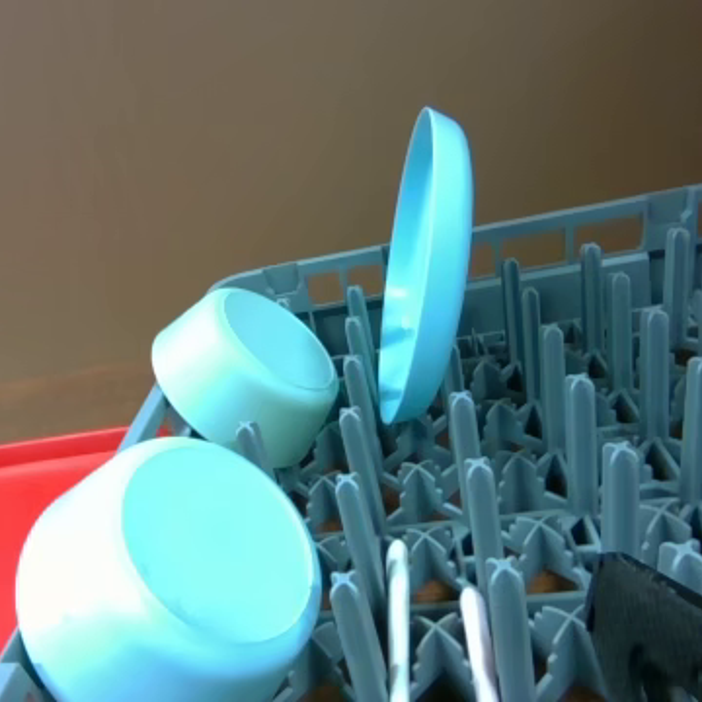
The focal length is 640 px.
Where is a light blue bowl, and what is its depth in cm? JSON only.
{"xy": [429, 256], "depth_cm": 28.9}
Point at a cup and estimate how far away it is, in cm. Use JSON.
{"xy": [168, 585], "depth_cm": 20.3}
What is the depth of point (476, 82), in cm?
52.6
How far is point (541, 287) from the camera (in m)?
0.471
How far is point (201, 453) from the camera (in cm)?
25.7
